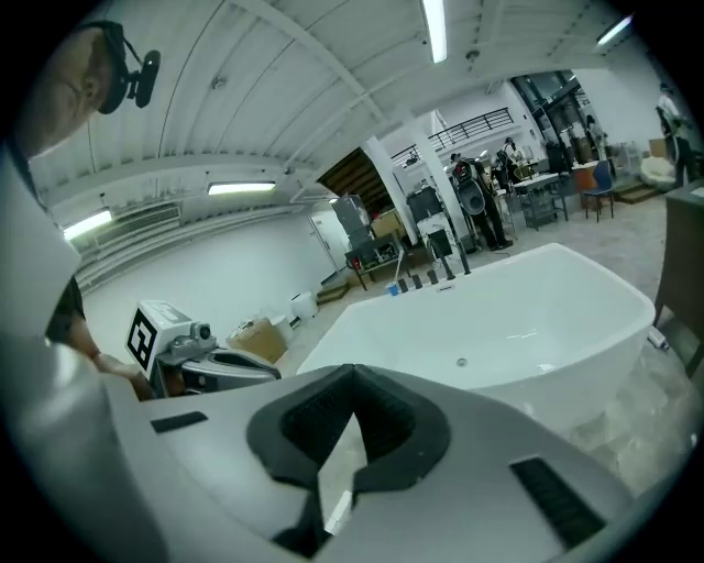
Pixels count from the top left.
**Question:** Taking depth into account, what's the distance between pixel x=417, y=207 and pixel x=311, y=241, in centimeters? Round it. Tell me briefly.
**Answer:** The segment joining pixel x=417, y=207 and pixel x=311, y=241 has a length of 314 cm.

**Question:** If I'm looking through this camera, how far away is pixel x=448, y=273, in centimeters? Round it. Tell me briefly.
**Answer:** Relative to the camera, pixel x=448, y=273 sits at a depth of 90 cm.

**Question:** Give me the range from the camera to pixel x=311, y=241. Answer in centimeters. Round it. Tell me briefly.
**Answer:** The distance between the lens and pixel x=311, y=241 is 481 cm.

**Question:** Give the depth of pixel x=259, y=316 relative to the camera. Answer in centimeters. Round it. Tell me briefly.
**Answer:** The camera is separated from pixel x=259, y=316 by 313 cm.

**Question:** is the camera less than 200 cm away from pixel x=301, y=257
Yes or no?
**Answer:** No.

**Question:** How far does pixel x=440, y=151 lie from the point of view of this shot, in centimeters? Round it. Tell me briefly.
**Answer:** The depth of pixel x=440, y=151 is 524 cm.

